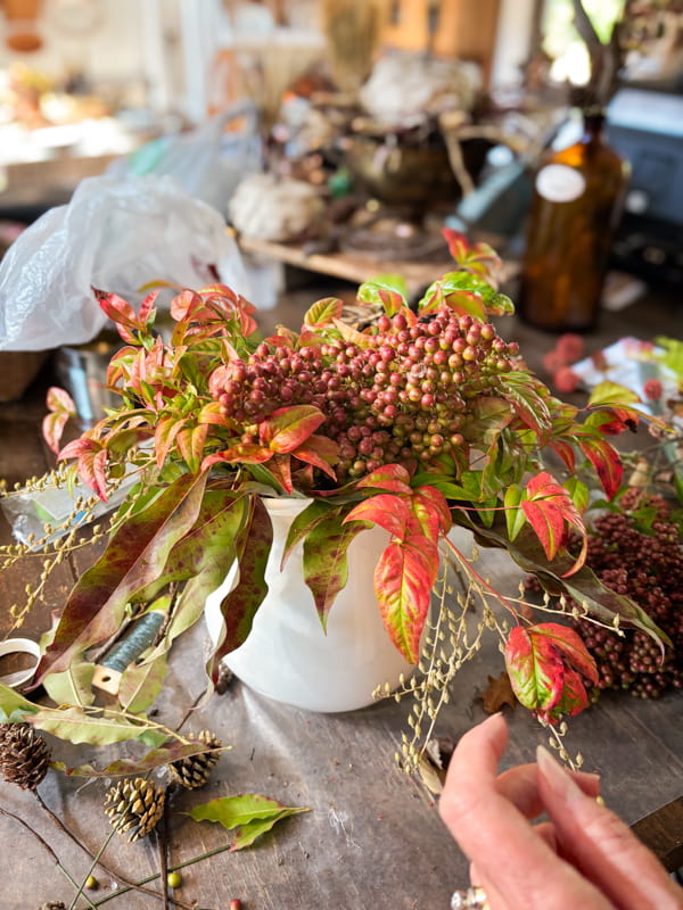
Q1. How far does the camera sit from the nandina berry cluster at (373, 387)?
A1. about 536 mm

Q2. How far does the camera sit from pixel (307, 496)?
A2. about 557 mm

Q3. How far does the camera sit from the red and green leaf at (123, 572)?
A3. about 537 mm

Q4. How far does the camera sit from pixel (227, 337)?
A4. about 589 mm

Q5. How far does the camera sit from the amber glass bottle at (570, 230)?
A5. about 1216 mm

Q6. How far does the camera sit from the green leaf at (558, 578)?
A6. about 556 mm

